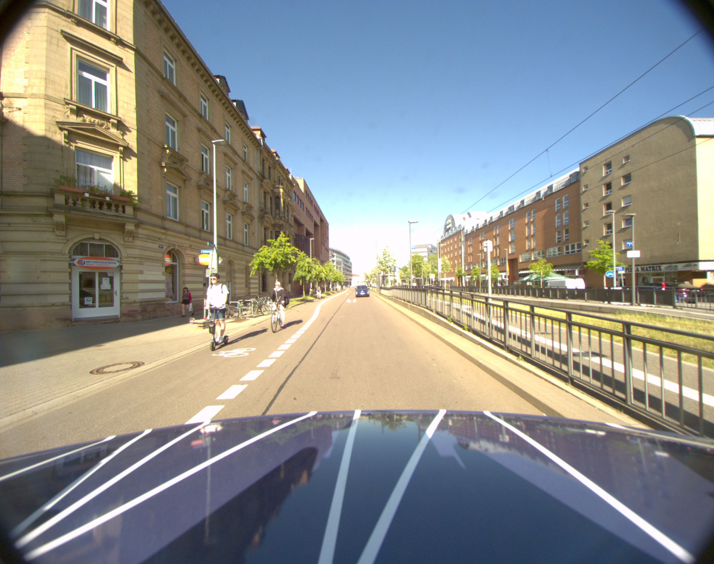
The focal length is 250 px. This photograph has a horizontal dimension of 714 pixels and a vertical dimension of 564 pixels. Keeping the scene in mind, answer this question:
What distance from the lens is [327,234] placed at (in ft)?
248

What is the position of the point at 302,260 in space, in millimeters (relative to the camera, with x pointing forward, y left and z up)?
(30771, 6887, 2928)

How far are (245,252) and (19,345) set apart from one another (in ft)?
49.6

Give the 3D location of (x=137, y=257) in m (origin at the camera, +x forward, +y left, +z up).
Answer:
(11.64, 10.27, 1.27)

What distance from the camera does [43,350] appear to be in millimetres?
7305

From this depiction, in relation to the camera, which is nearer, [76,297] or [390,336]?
[390,336]

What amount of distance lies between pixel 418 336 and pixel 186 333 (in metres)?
8.51

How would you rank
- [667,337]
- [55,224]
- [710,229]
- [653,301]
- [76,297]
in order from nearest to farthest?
[667,337] → [55,224] → [76,297] → [653,301] → [710,229]

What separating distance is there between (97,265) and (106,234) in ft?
4.54

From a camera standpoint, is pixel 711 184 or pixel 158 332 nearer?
pixel 158 332

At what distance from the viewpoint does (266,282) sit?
27.7 metres

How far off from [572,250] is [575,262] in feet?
7.25

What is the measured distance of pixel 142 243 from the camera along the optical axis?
11889mm

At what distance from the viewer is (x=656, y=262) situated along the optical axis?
93.2 feet

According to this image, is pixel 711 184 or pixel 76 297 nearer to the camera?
pixel 76 297

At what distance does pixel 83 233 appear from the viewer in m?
10.4

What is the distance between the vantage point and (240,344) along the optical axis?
7800mm

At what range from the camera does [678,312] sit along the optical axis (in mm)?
10705

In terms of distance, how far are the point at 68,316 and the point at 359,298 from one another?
22495mm

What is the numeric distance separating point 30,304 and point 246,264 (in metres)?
13.4

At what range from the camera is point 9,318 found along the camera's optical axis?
30.9 feet

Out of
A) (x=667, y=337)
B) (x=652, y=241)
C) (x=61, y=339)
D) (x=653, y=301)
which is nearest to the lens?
(x=667, y=337)

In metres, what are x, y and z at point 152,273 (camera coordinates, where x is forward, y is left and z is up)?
(12.46, 10.25, 0.58)
